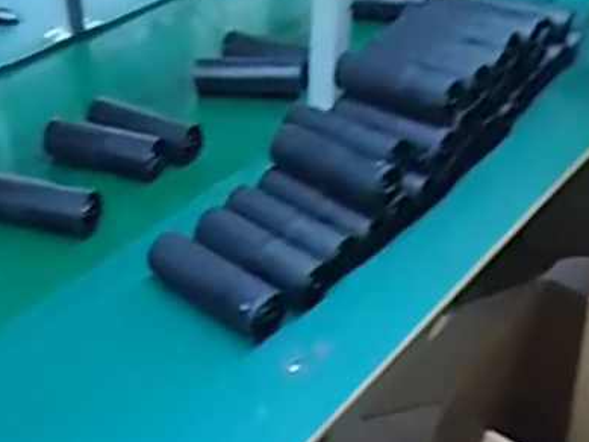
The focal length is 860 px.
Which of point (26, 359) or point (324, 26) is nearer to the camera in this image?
point (26, 359)

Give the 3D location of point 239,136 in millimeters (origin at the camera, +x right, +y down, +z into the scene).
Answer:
(-84, -129, 1320)

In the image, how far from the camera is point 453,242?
1.031 m

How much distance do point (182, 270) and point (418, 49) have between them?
537mm

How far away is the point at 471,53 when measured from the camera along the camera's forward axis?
1.112 m

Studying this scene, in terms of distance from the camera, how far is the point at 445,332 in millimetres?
1591

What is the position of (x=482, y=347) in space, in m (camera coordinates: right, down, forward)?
(0.334, 0.225, 1.532)

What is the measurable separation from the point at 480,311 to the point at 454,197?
49.7 centimetres

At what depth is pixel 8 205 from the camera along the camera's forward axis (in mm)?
1051

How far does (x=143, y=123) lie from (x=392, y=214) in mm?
362

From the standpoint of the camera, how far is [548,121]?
52.35 inches

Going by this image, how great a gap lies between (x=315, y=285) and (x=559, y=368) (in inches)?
30.66

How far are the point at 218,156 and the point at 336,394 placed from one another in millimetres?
577

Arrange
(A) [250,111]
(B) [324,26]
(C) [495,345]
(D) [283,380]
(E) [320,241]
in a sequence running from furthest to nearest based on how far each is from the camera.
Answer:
(C) [495,345] → (A) [250,111] → (B) [324,26] → (E) [320,241] → (D) [283,380]

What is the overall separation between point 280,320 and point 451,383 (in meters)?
0.741

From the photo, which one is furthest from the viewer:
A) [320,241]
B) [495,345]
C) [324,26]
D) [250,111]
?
[495,345]

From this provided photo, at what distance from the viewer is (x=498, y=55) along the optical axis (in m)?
1.129

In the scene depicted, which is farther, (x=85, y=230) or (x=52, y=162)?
(x=52, y=162)

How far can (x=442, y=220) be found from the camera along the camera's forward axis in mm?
1088

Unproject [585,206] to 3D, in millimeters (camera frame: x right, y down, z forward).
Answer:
(563, -27, 1686)

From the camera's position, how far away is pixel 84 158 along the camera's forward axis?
118.9 centimetres

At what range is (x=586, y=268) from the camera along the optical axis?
1.724 m
